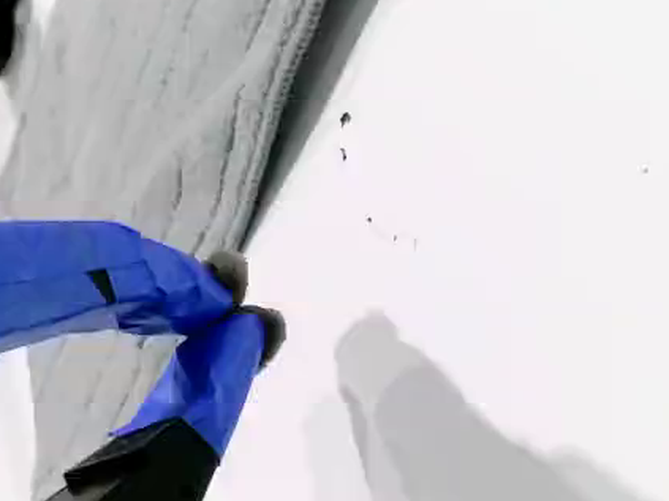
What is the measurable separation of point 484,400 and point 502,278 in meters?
0.021

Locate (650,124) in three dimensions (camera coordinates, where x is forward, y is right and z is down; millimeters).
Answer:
(107, 47, -19)

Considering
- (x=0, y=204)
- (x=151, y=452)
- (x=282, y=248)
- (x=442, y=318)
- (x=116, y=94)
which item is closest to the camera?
(x=151, y=452)

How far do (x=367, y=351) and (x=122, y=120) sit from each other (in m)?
0.196

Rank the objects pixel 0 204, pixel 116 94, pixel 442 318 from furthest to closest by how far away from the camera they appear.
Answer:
pixel 0 204, pixel 116 94, pixel 442 318

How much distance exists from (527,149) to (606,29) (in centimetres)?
2.2

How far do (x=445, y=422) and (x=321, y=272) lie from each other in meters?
0.051

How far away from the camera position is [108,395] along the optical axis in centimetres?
26.3

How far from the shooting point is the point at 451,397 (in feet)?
0.427

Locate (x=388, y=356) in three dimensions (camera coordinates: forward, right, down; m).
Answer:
(0.145, 0.011, 0.022)

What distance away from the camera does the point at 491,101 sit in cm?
13.3

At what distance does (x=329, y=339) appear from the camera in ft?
0.531

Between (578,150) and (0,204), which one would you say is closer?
(578,150)

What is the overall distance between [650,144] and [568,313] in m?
0.028

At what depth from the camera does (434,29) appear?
150 mm

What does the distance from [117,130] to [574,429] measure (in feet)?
0.810

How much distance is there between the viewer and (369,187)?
0.521 feet

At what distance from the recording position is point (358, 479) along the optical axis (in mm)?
147

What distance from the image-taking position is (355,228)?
16.1 cm

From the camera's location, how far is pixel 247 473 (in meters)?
0.180

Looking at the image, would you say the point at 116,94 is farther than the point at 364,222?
Yes

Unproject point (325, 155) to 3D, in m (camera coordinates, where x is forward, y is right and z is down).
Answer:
(0.175, -0.002, -0.023)
